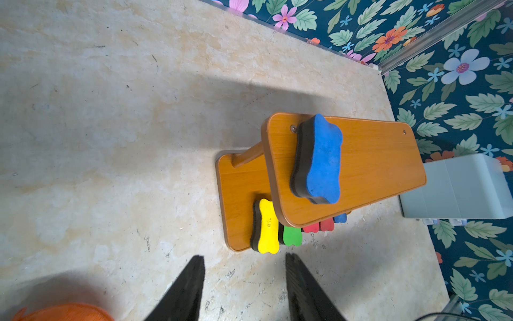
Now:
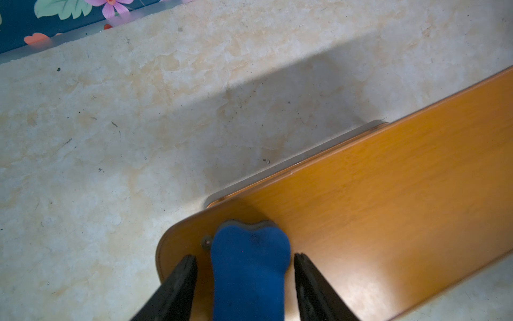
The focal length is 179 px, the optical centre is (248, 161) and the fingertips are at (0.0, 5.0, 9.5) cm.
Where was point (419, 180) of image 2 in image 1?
[373, 148]
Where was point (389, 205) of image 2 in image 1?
[363, 153]
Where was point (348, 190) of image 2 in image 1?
[350, 138]
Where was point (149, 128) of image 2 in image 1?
[185, 77]
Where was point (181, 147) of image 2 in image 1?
[208, 104]
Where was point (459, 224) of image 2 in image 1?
[384, 173]
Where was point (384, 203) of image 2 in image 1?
[362, 151]
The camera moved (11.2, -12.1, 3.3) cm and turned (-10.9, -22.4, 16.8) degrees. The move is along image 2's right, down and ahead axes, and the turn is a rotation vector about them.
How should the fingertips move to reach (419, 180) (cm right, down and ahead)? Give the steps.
In image 1: (373, 148)
Lens distortion: small
Without the rotation = (373, 148) rotated by (10.9, 22.4, -16.8) degrees = (520, 23)
Shift in y = 23 - 180 = -157 px
Pixels from centre = 23 - 161 = -138 px
Depth = (focal length × move down - pixels from centre × move ahead) / shift = (179 × (-12.1) - (-138) × 3.3) / (-157) = (-2165.9 - (-455.4)) / (-157) = -1710.5 / (-157) = 10.9 cm
Right of the camera = (x - centre x) × depth / focal length = (419 - 248) × 10.9 / 179 = 10.4 cm
Down from the camera = (y - centre y) × depth / focal length = (180 - 161) × 10.9 / 179 = 1.2 cm
Offset = (right, down, depth) - fingertips = (10.4, 1.2, 10.9) - (0.0, 5.0, 9.5) = (10.4, -3.8, 1.4) cm
If I closed now, would that point be between the fingertips? no
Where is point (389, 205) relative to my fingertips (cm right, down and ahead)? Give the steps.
In image 1: (363, 153)
Lens distortion: small
Without the rotation = (363, 153) rotated by (10.9, 22.4, -16.8) degrees = (498, 40)
Shift in y = 40 - 205 = -165 px
Pixels from centre = 40 - 161 = -121 px
Depth = (focal length × move down - pixels from centre × move ahead) / shift = (179 × (-12.1) - (-121) × 3.3) / (-165) = (-2165.9 - (-399.3)) / (-165) = -1766.6 / (-165) = 10.7 cm
Right of the camera = (x - centre x) × depth / focal length = (389 - 248) × 10.7 / 179 = 8.4 cm
Down from the camera = (y - centre y) × depth / focal length = (205 - 161) × 10.7 / 179 = 2.6 cm
Offset = (right, down, depth) - fingertips = (8.4, 2.6, 10.7) - (0.0, 5.0, 9.5) = (8.4, -2.4, 1.2) cm
If I closed now, would that point be between the fingertips? no
